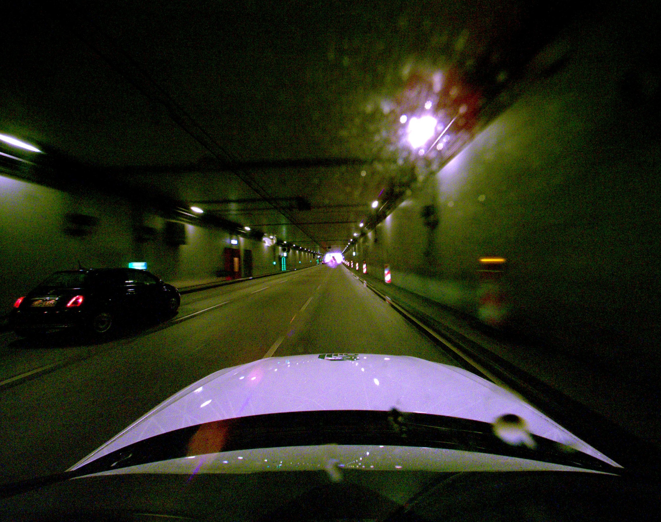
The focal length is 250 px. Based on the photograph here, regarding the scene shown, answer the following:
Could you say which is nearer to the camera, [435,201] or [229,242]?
[435,201]

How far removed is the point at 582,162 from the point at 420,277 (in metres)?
6.70

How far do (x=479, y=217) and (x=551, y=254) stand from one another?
202 centimetres

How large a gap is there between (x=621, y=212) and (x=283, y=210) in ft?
52.4

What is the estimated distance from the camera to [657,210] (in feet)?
8.15

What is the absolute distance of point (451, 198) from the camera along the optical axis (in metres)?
6.90

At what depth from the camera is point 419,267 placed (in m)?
9.74

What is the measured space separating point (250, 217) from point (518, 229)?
59.7 feet

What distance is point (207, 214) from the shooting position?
1772 cm

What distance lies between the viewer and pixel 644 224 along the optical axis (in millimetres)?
2591

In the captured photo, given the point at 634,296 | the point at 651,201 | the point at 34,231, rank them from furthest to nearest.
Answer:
1. the point at 34,231
2. the point at 634,296
3. the point at 651,201

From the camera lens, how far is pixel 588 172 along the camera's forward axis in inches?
123

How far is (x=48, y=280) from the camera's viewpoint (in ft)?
15.3

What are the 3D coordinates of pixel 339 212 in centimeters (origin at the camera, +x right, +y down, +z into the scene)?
(29, -340, 1830)

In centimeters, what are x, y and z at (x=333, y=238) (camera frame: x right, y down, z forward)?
(-19, -324, 3834)

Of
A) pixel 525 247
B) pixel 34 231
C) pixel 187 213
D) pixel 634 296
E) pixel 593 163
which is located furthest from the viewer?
pixel 187 213

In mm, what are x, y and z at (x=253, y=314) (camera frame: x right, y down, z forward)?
(-2404, 1591, 7273)

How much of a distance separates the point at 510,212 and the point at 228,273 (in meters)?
19.7

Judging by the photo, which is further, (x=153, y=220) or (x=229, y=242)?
(x=229, y=242)

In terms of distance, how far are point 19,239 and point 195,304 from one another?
198 inches

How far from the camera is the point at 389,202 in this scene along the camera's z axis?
13417 mm

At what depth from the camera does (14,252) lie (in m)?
7.11
